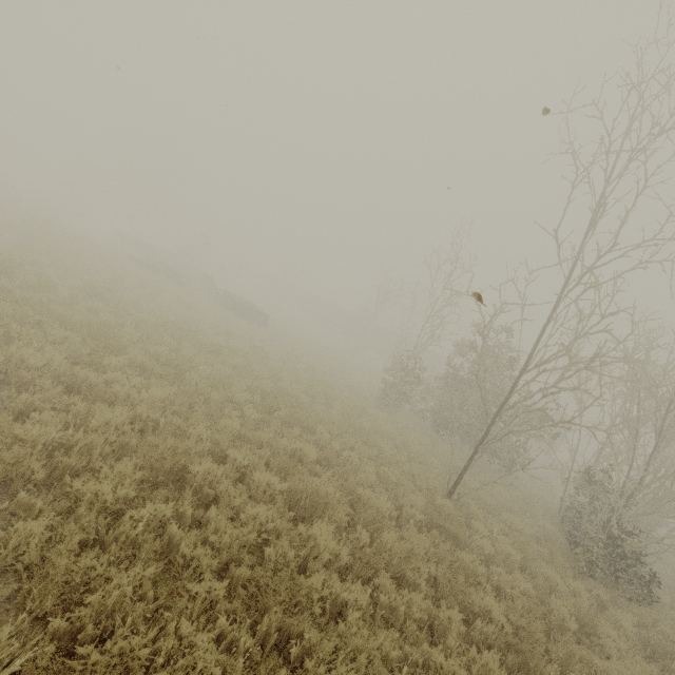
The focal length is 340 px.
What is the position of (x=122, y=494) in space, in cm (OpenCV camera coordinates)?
(-277, 202, 436)

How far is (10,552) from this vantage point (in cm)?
337

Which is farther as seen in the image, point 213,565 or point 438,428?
point 438,428

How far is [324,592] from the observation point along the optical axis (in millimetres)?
4566

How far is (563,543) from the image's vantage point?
11844mm

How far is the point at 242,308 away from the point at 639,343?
75.1 feet

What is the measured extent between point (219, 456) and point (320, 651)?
406cm

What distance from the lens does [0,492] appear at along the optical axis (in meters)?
4.04

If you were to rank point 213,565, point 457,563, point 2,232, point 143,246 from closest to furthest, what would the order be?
point 213,565
point 457,563
point 2,232
point 143,246

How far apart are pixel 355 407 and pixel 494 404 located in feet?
22.2

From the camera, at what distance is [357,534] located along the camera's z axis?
625 cm

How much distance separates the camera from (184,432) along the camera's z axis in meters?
6.93

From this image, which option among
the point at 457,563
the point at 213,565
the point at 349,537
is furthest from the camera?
the point at 457,563

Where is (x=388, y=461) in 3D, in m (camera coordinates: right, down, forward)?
(1.65, 3.99, 10.86)

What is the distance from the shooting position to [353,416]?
13.3 metres

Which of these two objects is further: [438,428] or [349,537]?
[438,428]

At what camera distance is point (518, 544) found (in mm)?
9445

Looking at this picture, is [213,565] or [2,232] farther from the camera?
[2,232]
